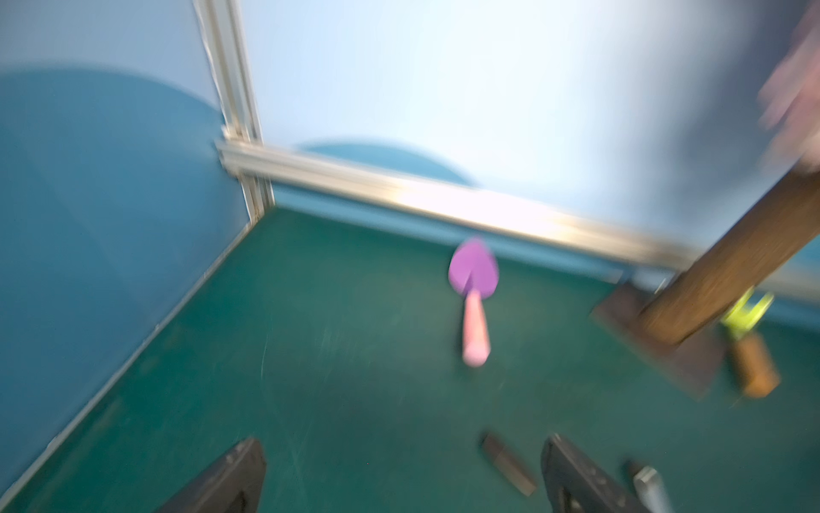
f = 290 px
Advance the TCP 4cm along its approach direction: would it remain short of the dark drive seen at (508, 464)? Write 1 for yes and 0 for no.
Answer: 1
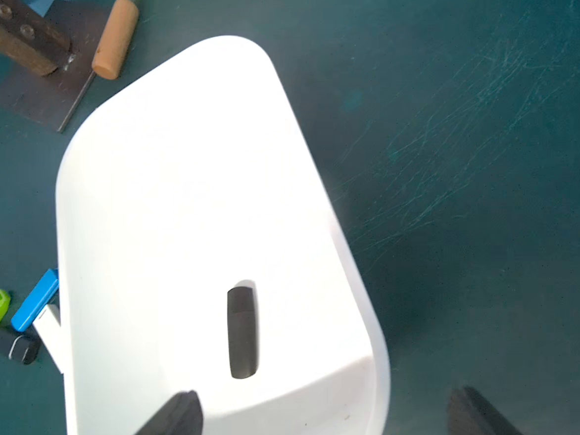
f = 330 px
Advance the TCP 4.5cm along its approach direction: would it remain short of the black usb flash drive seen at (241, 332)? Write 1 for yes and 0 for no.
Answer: 1
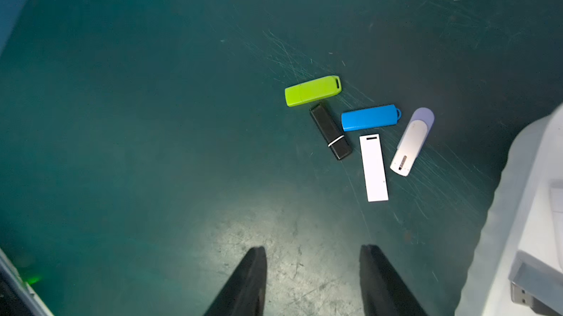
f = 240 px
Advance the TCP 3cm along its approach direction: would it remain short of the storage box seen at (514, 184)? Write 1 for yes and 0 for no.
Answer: 1
